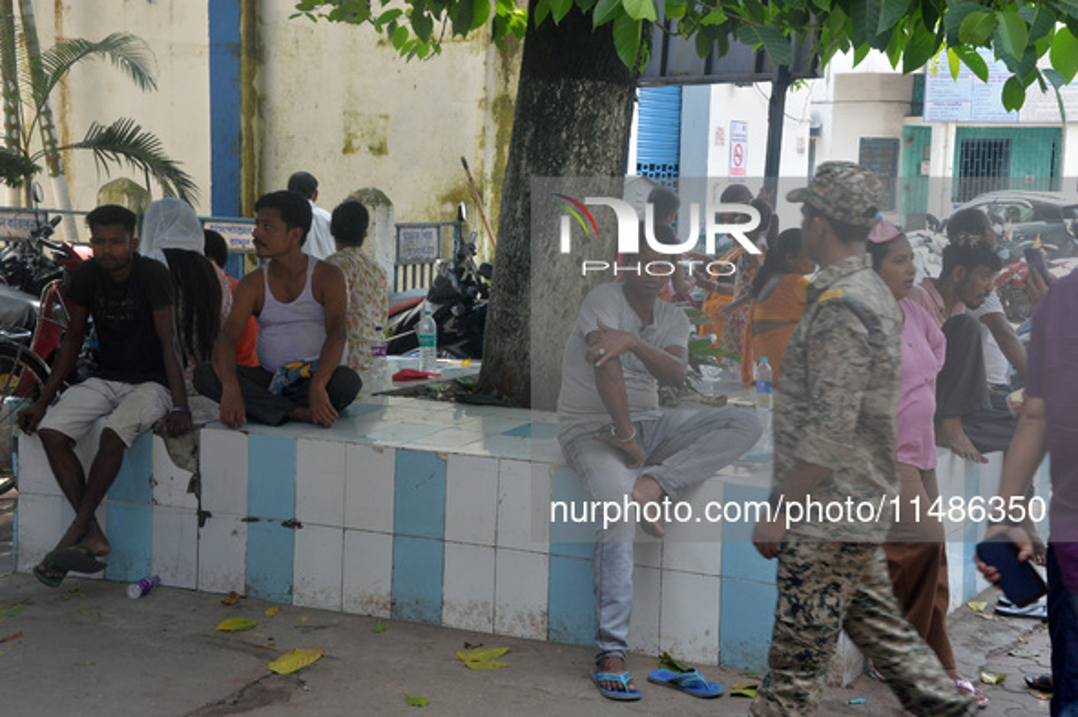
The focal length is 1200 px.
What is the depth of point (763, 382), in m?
5.074
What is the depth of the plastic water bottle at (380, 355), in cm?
661.3
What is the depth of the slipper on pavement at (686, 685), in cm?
423.4
